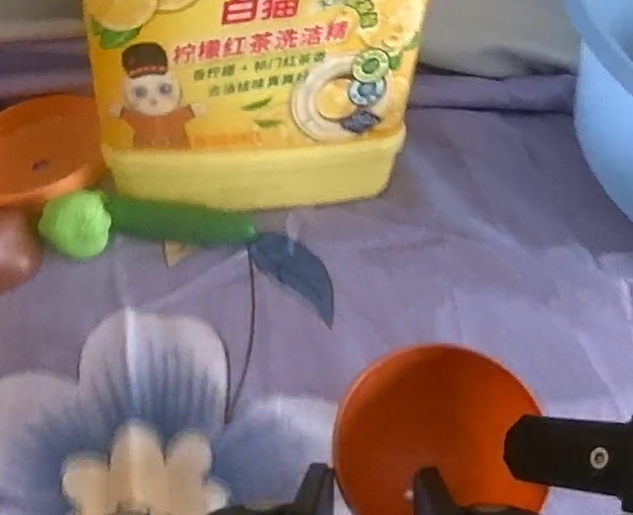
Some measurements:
depth of the small orange toy plate seen at <431, 414>
(A) 5.4 centimetres
(B) 3.0 centimetres
(C) 16.8 centimetres
(D) 9.5 centimetres
C
Give me the depth of the spot at <397, 270>.
(A) 14.3 centimetres
(B) 28.8 centimetres
B
Can you measure the big yellow dish-soap jug seen at <258, 10> to the spot at <458, 49>?
(A) 9.0 centimetres
(B) 18.5 centimetres
(C) 12.9 centimetres
(D) 6.2 centimetres
B
From the camera, how far is the big yellow dish-soap jug seen at <258, 10>?
(A) 97.4 centimetres
(B) 22.8 centimetres
(C) 201.5 centimetres
(D) 47.1 centimetres
B
How far does the spot at <231, 419> lie from the point of view of this shot?
(A) 40.0 centimetres
(B) 23.1 centimetres
(C) 7.7 centimetres
(D) 13.3 centimetres
B
Guess how far the spot at <380, 496> is from the lens.
(A) 15.5 centimetres
(B) 9.1 centimetres
A
